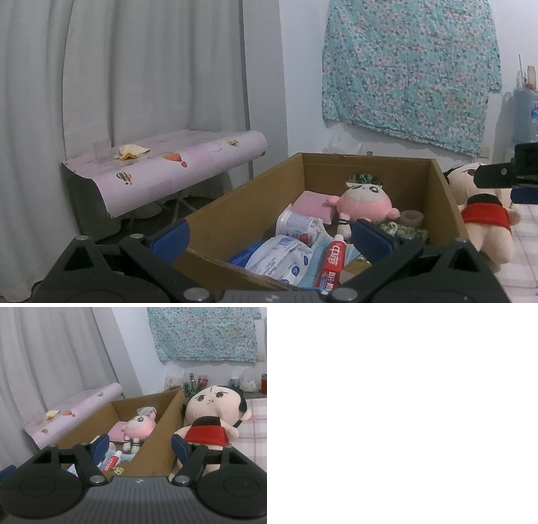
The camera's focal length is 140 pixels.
### Need depth of the red-shirted plush doll @ [213, 420] from the camera. Reply in plain English.
I'd estimate 25.6 cm.

### How do point [67, 510] and point [259, 410] compare, which is closer to the camera? Reply in plain English.
Point [67, 510] is the nearer one.

### For point [193, 407] and point [224, 459], how much farther from the camera is the first? Reply in plain English.
It's 24.0 cm farther away.

